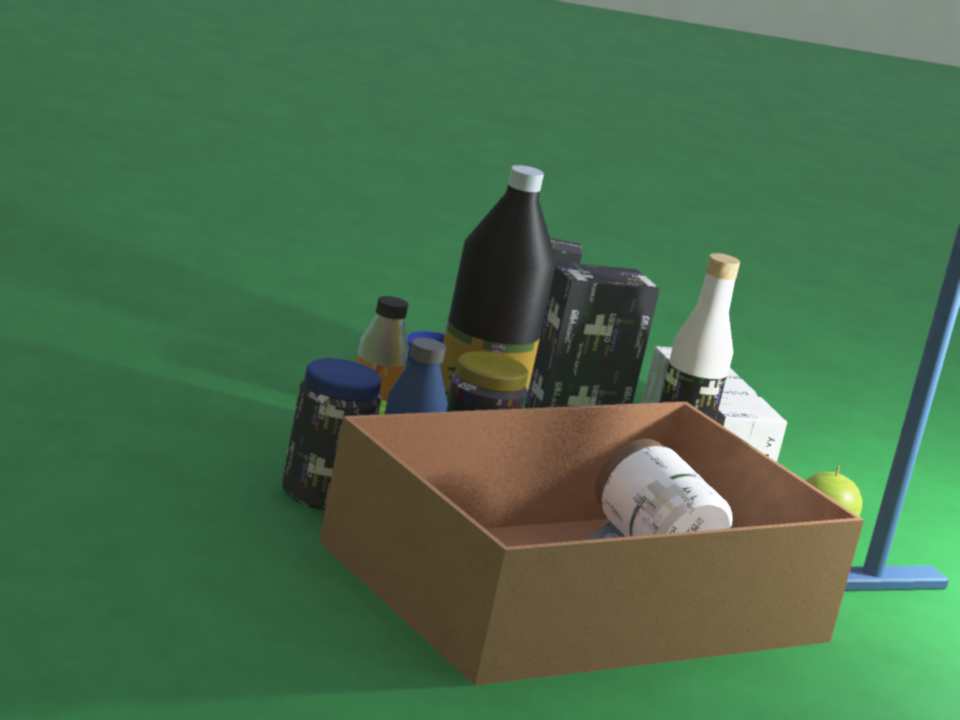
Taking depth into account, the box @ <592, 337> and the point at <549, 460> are 0.25 m apart.
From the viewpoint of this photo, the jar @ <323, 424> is 2.10 m away.
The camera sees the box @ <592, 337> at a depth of 2.39 m.
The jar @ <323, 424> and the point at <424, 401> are 0.09 m apart.
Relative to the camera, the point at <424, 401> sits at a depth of 2.08 m.
